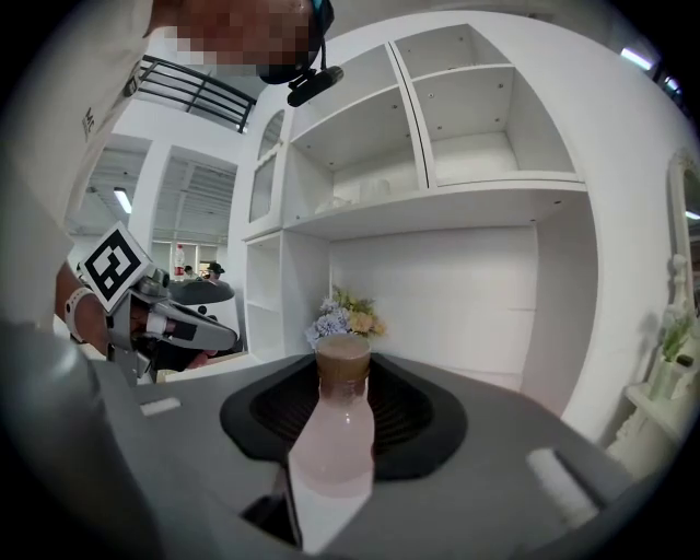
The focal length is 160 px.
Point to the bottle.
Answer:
(331, 443)

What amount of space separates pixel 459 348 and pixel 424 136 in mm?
665

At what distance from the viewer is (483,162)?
1.323 feet

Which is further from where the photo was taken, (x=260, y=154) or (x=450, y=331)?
(x=260, y=154)

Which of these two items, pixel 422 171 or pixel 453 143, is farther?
pixel 453 143

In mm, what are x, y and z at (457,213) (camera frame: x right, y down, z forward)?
(294, -174, 390)

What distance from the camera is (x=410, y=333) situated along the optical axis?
597 mm

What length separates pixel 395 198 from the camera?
35.9 centimetres

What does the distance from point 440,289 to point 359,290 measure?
1.083 ft

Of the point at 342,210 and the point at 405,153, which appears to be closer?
the point at 342,210

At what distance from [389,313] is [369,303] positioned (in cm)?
9.5

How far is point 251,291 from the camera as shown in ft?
2.344

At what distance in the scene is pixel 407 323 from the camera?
60.4 centimetres

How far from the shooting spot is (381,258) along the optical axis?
65.9 cm

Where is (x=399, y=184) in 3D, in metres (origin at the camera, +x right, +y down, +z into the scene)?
(0.196, -0.370, 0.592)

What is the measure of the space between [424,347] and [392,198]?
52.8 centimetres

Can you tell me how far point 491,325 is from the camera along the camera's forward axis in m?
0.438

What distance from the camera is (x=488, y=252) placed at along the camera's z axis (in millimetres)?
445
